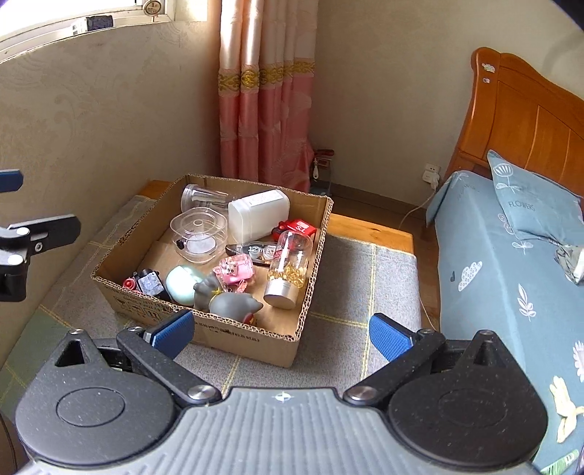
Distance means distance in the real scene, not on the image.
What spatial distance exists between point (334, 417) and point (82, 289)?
42.7cm

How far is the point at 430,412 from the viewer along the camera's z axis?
0.146 feet

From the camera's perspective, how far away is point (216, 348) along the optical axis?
0.293 meters

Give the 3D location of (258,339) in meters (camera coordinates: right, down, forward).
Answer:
(-0.024, 0.084, 0.247)

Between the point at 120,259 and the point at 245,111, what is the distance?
0.521 m

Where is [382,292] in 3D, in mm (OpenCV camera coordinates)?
(143, 61, 376)

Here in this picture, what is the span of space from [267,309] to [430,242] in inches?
43.19

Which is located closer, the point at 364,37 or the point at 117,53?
the point at 117,53

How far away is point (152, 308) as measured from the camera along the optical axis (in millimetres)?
264

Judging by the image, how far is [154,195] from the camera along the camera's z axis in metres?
0.506

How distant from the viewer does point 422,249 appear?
46.99 inches

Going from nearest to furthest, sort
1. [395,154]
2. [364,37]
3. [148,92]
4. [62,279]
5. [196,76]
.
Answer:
[62,279] → [148,92] → [196,76] → [364,37] → [395,154]

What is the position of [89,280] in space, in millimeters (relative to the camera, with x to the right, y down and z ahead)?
(-305, 46, 345)

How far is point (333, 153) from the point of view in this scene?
1.304 meters

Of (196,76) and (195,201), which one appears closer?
(195,201)

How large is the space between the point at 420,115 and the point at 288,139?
684 millimetres

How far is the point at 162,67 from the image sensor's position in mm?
443

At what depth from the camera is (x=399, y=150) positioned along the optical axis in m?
1.227

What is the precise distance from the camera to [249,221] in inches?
14.57

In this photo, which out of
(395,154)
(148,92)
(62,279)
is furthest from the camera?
(395,154)

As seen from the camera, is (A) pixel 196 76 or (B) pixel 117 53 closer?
(B) pixel 117 53

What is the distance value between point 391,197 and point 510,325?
107.5 cm

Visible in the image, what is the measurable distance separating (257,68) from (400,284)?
1.922ft
